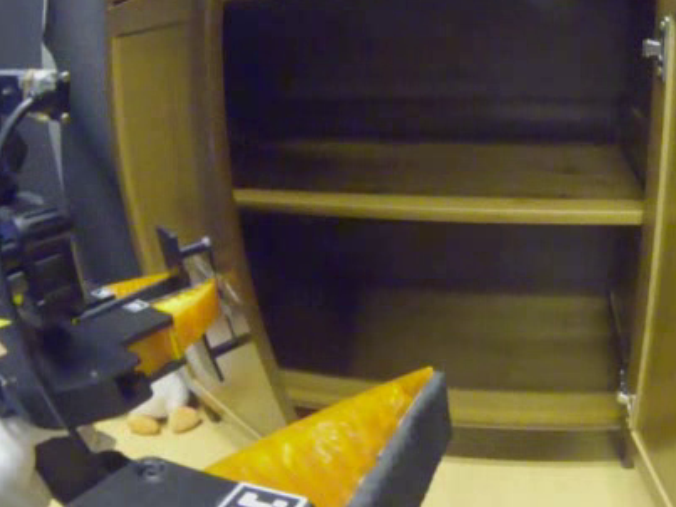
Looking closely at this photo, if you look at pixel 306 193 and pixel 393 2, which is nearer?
pixel 306 193

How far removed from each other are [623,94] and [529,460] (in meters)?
0.595

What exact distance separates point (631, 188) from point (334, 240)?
0.570m

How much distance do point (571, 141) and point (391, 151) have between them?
247mm

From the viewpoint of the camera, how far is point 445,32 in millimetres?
729

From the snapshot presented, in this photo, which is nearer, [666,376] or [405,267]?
[666,376]

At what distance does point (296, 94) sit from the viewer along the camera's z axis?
0.839 meters

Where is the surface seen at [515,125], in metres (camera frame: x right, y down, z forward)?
(0.261, -0.218, 0.747)

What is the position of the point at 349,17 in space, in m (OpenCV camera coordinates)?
(-0.007, -0.402, 0.769)

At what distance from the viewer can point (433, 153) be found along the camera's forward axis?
0.656 m

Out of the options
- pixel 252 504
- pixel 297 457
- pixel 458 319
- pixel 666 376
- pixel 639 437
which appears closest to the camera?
pixel 252 504

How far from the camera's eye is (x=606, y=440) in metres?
0.586

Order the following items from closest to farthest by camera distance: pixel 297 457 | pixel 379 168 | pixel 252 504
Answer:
pixel 252 504 → pixel 297 457 → pixel 379 168

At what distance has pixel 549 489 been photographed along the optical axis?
540 millimetres

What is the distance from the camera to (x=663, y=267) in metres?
0.372

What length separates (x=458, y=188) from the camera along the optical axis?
0.517 metres

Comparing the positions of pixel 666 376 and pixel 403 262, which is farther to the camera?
pixel 403 262

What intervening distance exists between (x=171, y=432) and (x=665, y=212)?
28.32 inches

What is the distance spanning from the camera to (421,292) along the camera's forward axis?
0.918 metres

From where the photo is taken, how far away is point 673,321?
34.9 centimetres

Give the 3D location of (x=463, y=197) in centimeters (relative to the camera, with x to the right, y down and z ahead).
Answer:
(11.9, -6.0, 49.4)

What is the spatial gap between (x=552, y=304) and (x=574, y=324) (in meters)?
0.073

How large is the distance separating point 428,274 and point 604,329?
318 millimetres
